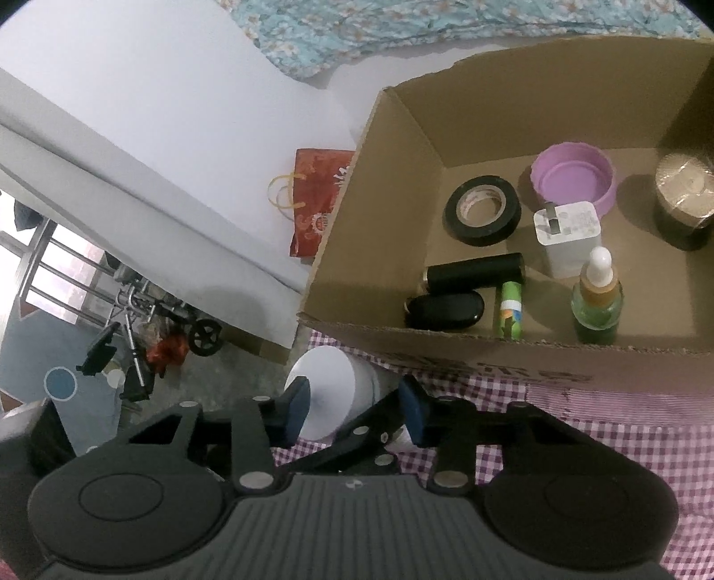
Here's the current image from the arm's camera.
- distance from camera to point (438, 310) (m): 0.244
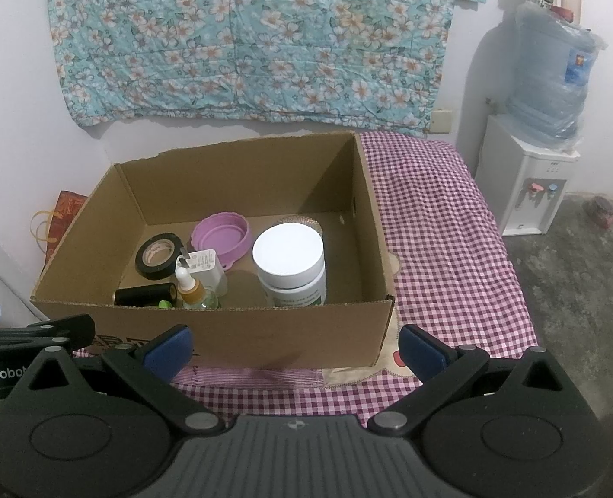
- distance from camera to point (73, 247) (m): 0.273
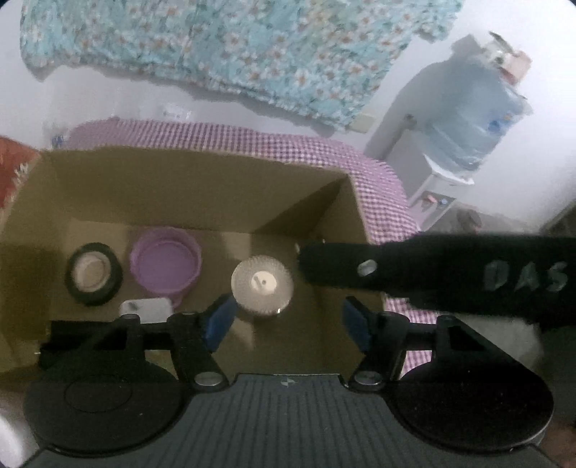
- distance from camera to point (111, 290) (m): 0.219
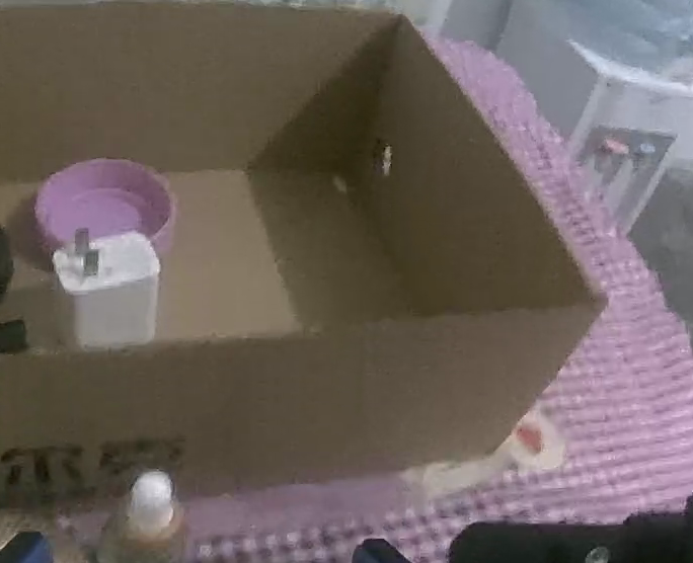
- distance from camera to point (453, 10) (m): 1.165
